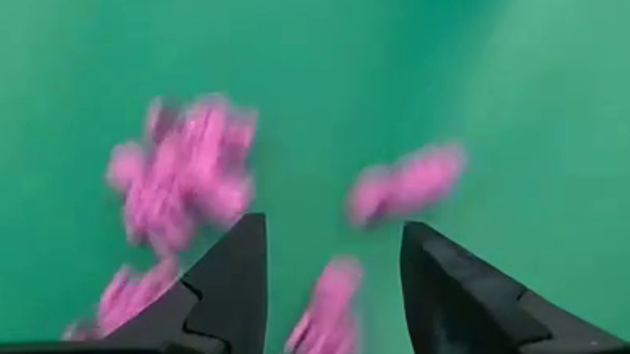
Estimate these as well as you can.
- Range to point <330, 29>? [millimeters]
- Approximately 218 mm.
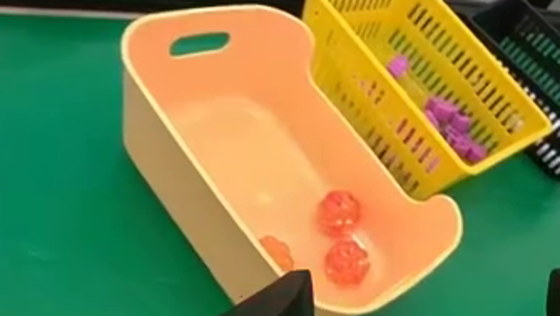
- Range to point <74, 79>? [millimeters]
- Approximately 284 mm.
